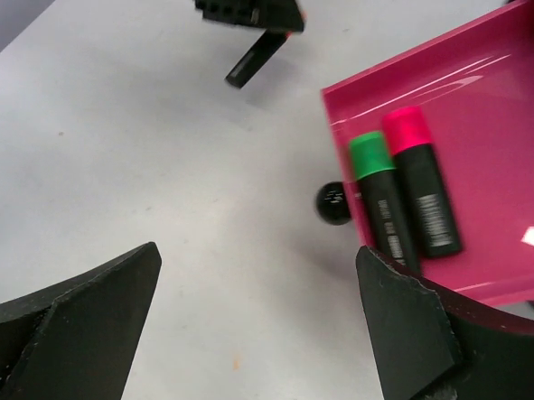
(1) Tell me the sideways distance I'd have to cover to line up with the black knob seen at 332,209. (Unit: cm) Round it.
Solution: The lateral shift required before the jaws line up with the black knob seen at 332,209 is 5cm right.
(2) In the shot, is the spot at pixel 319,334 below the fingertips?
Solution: Yes.
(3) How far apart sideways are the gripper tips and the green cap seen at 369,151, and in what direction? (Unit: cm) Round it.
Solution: Taken left-right from the claw, the green cap seen at 369,151 is located 7cm right.
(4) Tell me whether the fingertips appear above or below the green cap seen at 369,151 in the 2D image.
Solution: In the 2D image, the fingertips are below the green cap seen at 369,151.
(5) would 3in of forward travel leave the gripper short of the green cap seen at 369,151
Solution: Yes
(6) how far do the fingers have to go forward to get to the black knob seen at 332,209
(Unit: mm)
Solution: The forward distance from the fingertips along the gripper's pointing direction to the black knob seen at 332,209 is 70mm.
